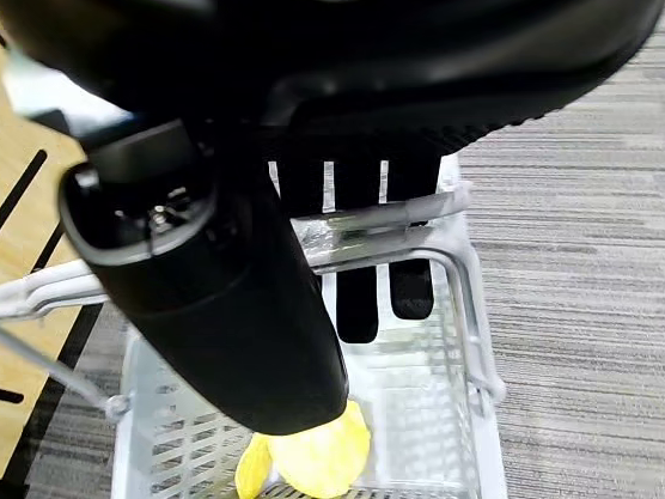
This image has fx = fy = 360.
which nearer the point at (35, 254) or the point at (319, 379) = point at (319, 379)
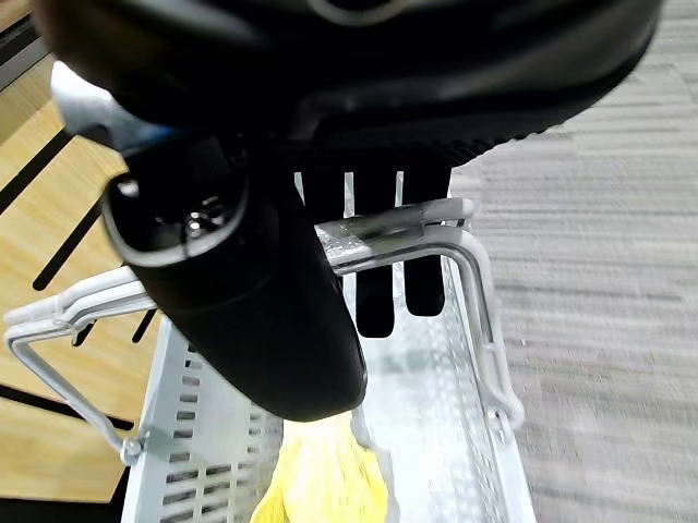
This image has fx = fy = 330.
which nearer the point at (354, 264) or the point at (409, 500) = point at (354, 264)
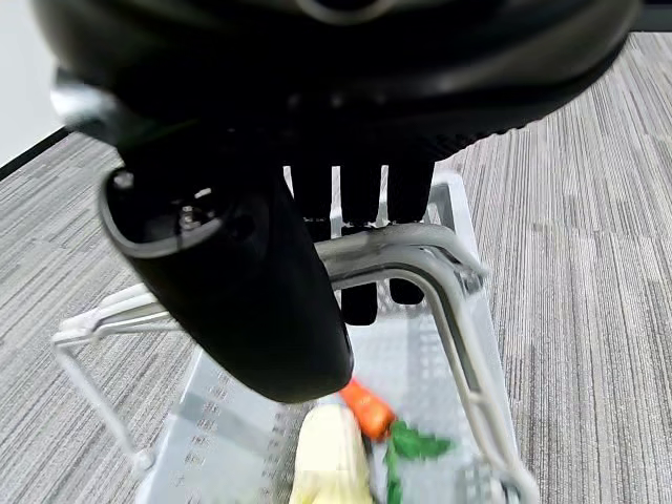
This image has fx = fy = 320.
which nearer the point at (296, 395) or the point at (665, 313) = point at (296, 395)
